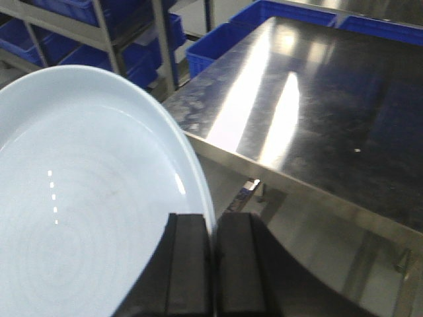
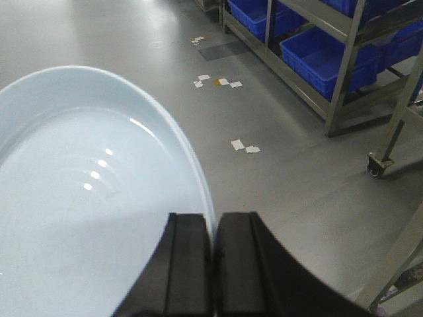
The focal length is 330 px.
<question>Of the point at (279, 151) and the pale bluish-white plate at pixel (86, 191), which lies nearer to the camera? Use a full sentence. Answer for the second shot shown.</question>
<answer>Of the point at (279, 151) and the pale bluish-white plate at pixel (86, 191), the lower depth value goes to the pale bluish-white plate at pixel (86, 191).</answer>
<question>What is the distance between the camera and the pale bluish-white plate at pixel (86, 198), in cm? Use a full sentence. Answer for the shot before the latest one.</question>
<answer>The pale bluish-white plate at pixel (86, 198) lies at roughly 17.6 centimeters from the camera.</answer>
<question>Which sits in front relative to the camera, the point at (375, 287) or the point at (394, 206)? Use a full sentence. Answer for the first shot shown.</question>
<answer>Of the point at (375, 287) and the point at (394, 206), the camera is closer to the point at (394, 206).</answer>
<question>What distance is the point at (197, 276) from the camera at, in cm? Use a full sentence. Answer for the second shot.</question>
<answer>The photo places the point at (197, 276) at a depth of 8.2 centimeters.</answer>
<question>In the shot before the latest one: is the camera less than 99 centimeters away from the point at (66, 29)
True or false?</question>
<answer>False</answer>
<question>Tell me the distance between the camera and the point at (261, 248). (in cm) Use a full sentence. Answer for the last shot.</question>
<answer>The camera is separated from the point at (261, 248) by 9.0 centimeters.</answer>
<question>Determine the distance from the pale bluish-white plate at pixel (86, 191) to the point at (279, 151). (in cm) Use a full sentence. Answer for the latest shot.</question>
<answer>A string stretched from the pale bluish-white plate at pixel (86, 191) to the point at (279, 151) would measure 145.1 centimeters.</answer>
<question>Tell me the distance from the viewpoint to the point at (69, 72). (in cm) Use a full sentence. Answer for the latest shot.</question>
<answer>The distance from the camera to the point at (69, 72) is 17.1 centimeters.</answer>
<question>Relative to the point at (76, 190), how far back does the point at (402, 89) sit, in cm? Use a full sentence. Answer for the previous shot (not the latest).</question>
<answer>The camera's distance to the point at (402, 89) is greater than its distance to the point at (76, 190) by 46.6 centimeters.</answer>
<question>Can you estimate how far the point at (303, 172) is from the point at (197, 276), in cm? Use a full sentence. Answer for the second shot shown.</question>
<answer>The distance from the point at (197, 276) to the point at (303, 172) is 145.2 centimeters.</answer>
